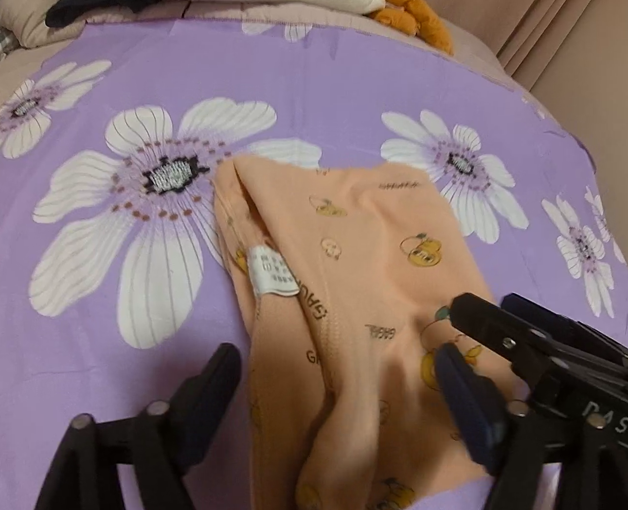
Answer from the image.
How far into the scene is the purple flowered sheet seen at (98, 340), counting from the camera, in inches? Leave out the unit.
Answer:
5.1
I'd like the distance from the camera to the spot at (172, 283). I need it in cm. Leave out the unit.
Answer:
16.3
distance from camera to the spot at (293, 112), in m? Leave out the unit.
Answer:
0.298
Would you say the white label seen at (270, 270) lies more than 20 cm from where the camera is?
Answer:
Nope.
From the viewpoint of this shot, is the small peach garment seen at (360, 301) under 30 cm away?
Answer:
Yep.
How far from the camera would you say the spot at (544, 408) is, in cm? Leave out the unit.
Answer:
6.8
